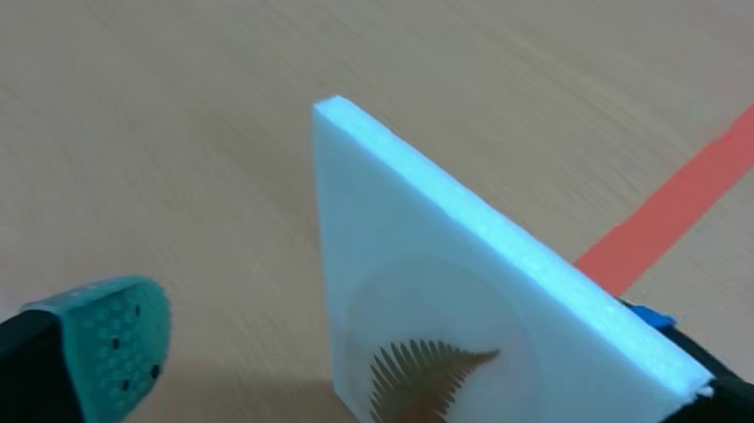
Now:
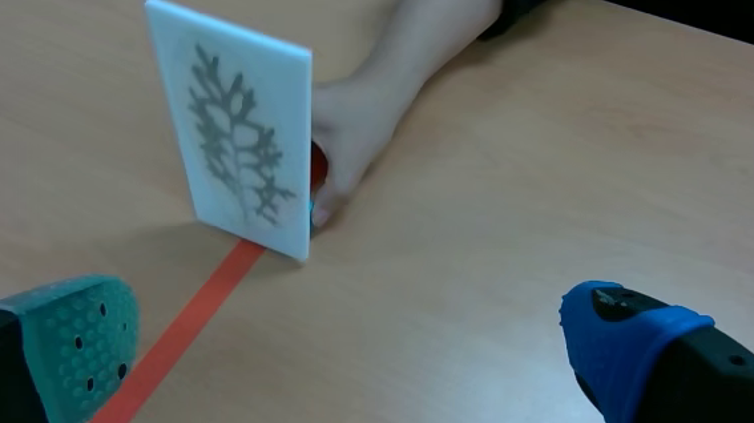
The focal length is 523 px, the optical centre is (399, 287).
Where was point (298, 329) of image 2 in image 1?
out of view
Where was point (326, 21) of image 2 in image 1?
[638, 13]
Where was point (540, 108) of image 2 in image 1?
out of view
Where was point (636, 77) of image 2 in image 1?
out of view
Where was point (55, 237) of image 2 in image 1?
[64, 274]
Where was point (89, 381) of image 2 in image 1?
on the gripper
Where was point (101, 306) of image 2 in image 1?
on the gripper
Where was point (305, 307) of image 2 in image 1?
out of view
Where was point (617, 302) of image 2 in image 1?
on the gripper
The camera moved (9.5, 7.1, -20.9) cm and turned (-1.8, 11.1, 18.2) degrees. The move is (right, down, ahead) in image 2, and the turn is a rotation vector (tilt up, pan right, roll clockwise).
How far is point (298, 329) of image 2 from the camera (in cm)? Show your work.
Same point in image 1: out of view, so can't triangulate
Depth ≈ 34.7 cm
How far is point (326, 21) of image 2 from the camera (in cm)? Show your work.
Same point in image 1: (638, 13)
Lens distortion: small
Without the rotation = (638, 13) rotated by (1.8, -11.1, -18.2) degrees = (435, -37)
Disparity in x = 435 − 326 = 109 px
Pixels from centre = 435 − 399 = 36 px
Depth = (focal length × move right − pixels from centre × move ahead) ÷ disparity = (523 × 9.5 − 36 × (-20.9)) ÷ 109 = (4968.5 − (-752.4)) ÷ 109 = 5720.9 ÷ 109 = 52.5 cm
